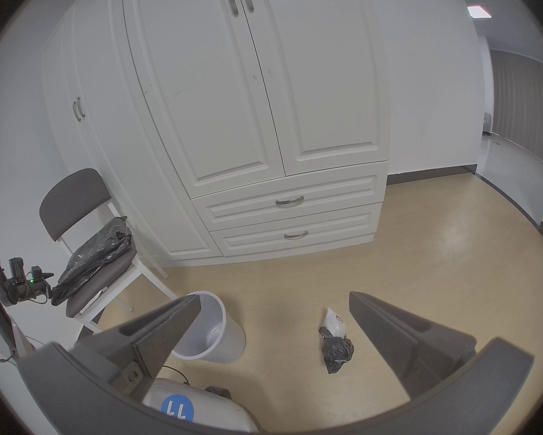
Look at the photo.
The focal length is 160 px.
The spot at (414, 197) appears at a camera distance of 0.970 m.
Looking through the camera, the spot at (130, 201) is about 0.633 m away.
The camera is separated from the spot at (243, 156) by 0.523 m.
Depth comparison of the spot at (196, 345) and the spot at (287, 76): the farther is the spot at (196, 345).
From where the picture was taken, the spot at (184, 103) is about 0.408 m away.
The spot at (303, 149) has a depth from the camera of 0.507 m.
